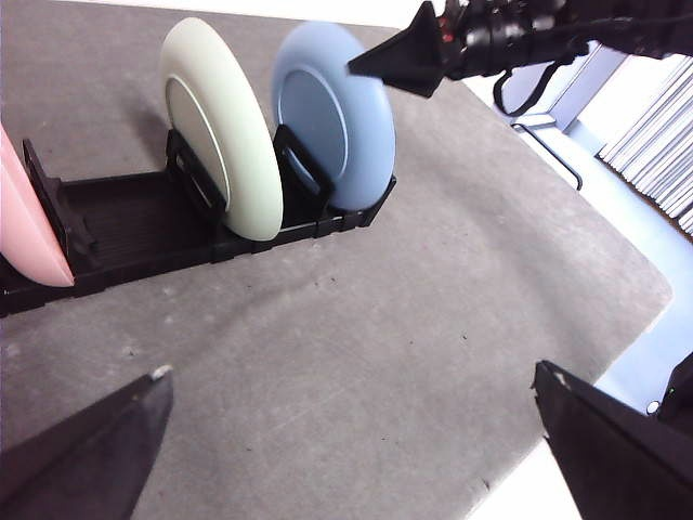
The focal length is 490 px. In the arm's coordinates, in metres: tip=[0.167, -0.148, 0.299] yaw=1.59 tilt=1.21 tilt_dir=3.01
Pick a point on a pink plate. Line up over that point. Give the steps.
Pink plate: at (22, 217)
Spot straight below the gripper: below the picture
Offset right in the picture ≈ -0.153 m
Offset up in the picture ≈ 0.153 m
Picture right, in the arm's axes = (cos(yaw), sin(yaw)) = (cos(1.59), sin(1.59)) = (-0.019, 1.000)
Picture up, in the arm's axes = (-sin(yaw), cos(yaw)) = (-1.000, -0.019)
Move = offset right × picture right + offset up × picture up = -0.153 × (-0.019, 1.000) + 0.153 × (-1.000, -0.019) = (-0.150, -0.156) m
New position = tip + move = (0.167, -0.148) + (-0.150, -0.156) = (0.017, -0.304) m
Length of the move = √((-0.150)² + (-0.156)²) = 0.216 m
Lined up before the move (within 0.02 m)? 0.216 ≥ 0.02, so no
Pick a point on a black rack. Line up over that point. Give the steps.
Black rack: at (120, 217)
Spot straight below the gripper: below the picture
Offset right in the picture ≈ -0.142 m
Offset up in the picture ≈ 0.304 m
Picture right, in the arm's axes = (cos(yaw), sin(yaw)) = (cos(1.59), sin(1.59)) = (-0.019, 1.000)
Picture up, in the arm's axes = (-sin(yaw), cos(yaw)) = (-1.000, -0.019)
Move = offset right × picture right + offset up × picture up = -0.142 × (-0.019, 1.000) + 0.304 × (-1.000, -0.019) = (-0.301, -0.148) m
New position = tip + move = (0.167, -0.148) + (-0.301, -0.148) = (-0.134, -0.296) m
Length of the move = √((-0.301)² + (-0.148)²) = 0.335 m
Lined up before the move (within 0.02 m)? 0.335 ≥ 0.02, so no
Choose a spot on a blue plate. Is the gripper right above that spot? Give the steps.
Blue plate: at (326, 120)
Spot straight below the gripper: below the picture
Offset right in the picture ≈ 0.016 m
Offset up in the picture ≈ 0.374 m
Picture right, in the arm's axes = (cos(yaw), sin(yaw)) = (cos(1.59), sin(1.59)) = (-0.019, 1.000)
Picture up, in the arm's axes = (-sin(yaw), cos(yaw)) = (-1.000, -0.019)
Move = offset right × picture right + offset up × picture up = 0.016 × (-0.019, 1.000) + 0.374 × (-1.000, -0.019) = (-0.374, 0.009) m
New position = tip + move = (0.167, -0.148) + (-0.374, 0.009) = (-0.207, -0.139) m
Length of the move = √((-0.374)² + 0.009²) = 0.374 m
Lined up (within 0.02 m)? 0.374 ≥ 0.02, so no
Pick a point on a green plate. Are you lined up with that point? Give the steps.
Green plate: at (222, 142)
Spot straight below the gripper: below the picture
Offset right in the picture ≈ -0.064 m
Offset up in the picture ≈ 0.258 m
Picture right, in the arm's axes = (cos(yaw), sin(yaw)) = (cos(1.59), sin(1.59)) = (-0.019, 1.000)
Picture up, in the arm's axes = (-sin(yaw), cos(yaw)) = (-1.000, -0.019)
Move = offset right × picture right + offset up × picture up = -0.064 × (-0.019, 1.000) + 0.258 × (-1.000, -0.019) = (-0.257, -0.069) m
New position = tip + move = (0.167, -0.148) + (-0.257, -0.069) = (-0.090, -0.217) m
Length of the move = √((-0.257)² + (-0.069)²) = 0.266 m
Lined up (within 0.02 m)? 0.266 ≥ 0.02, so no
